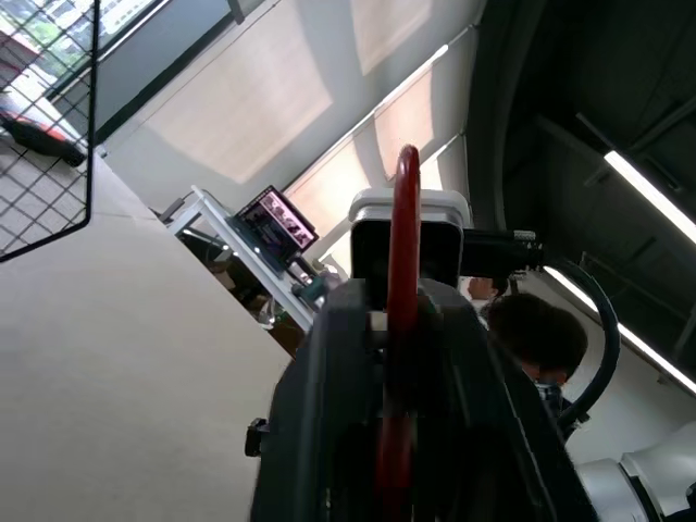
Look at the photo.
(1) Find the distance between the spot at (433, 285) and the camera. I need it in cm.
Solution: 8.4 centimetres
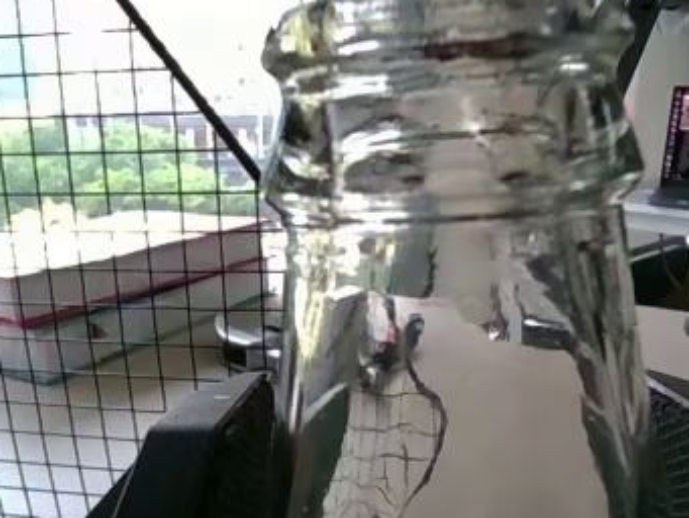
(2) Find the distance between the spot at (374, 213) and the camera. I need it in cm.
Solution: 7.5 centimetres
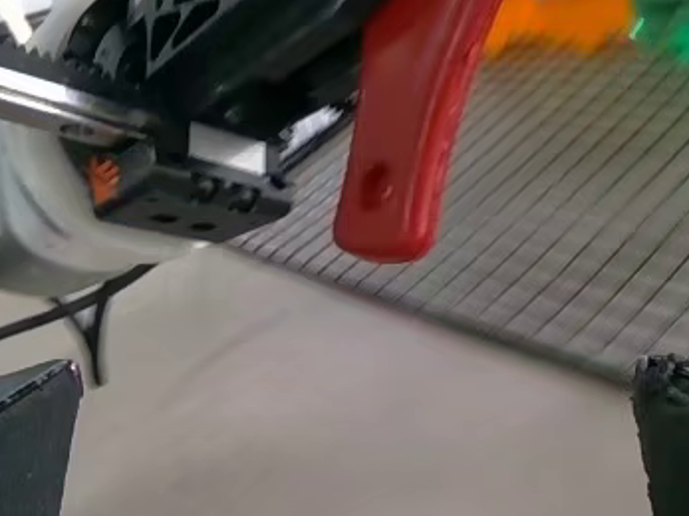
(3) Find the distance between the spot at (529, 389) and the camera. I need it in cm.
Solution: 26.4 centimetres
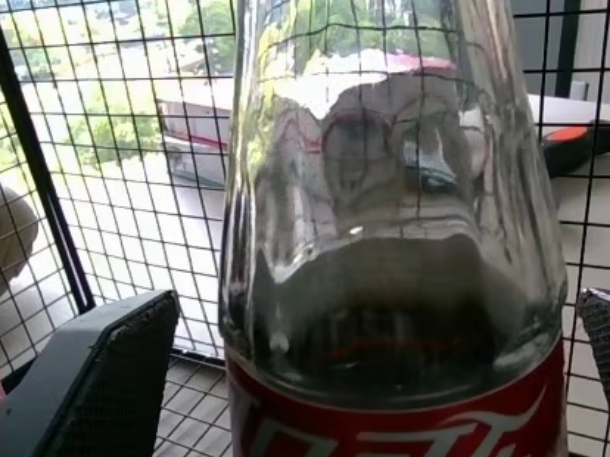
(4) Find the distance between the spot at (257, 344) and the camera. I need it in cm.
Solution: 7.4 centimetres
